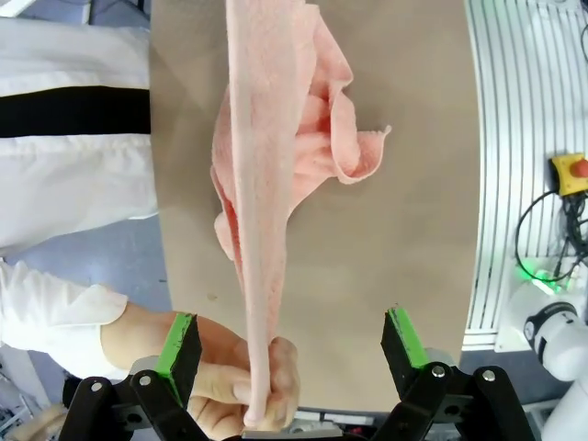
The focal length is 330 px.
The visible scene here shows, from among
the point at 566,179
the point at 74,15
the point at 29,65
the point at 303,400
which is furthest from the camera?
the point at 74,15

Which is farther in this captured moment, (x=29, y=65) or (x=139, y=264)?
(x=139, y=264)

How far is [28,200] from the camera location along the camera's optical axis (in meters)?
0.373

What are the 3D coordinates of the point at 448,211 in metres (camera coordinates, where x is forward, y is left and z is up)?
(0.513, -0.259, 0.023)

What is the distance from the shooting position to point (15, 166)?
1.118 ft

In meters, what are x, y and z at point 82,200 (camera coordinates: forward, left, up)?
(0.481, 0.353, 0.042)

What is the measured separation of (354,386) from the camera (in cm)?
62.3

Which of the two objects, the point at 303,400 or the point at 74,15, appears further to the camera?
the point at 74,15

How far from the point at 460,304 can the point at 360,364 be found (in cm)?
22.5

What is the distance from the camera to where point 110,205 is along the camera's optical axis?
21.55 inches

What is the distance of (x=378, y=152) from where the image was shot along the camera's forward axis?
48.0 centimetres

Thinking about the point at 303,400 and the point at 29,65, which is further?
the point at 303,400

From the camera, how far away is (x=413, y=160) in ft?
1.671

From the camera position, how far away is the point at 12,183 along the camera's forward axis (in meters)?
0.341

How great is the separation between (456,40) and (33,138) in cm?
67.2

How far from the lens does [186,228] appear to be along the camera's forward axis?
62.8 cm

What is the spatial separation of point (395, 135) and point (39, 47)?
59.4cm

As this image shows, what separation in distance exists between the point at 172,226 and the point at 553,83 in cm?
87.9

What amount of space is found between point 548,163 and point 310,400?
0.732 metres

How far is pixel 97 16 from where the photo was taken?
1.502 metres

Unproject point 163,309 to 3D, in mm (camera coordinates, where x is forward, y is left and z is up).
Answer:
(1787, 745, -482)

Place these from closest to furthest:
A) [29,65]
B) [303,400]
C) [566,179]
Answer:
[29,65]
[566,179]
[303,400]

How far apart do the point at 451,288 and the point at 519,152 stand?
33.4 cm
